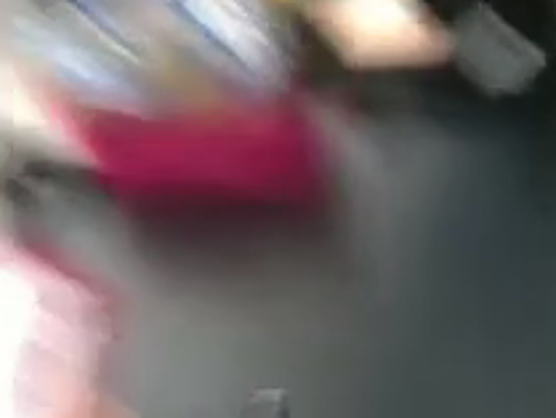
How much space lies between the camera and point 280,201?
0.671 m

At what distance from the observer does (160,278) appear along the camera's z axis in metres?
0.653

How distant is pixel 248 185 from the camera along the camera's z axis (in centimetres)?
64.8

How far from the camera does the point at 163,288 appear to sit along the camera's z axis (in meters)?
0.642

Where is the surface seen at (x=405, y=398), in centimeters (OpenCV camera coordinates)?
(7.2, 10.6, 47.1)

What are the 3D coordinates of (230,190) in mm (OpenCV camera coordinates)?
(-34, -13, 651)

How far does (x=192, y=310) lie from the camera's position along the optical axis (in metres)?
0.608

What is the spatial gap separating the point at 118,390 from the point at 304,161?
21.0cm

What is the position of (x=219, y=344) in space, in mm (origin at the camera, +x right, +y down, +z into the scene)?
(-37, 89, 565)

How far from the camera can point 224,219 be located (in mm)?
690

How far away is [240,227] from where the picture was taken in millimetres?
680

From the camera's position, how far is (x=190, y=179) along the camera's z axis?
0.648 metres

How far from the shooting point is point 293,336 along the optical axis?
21.59 inches
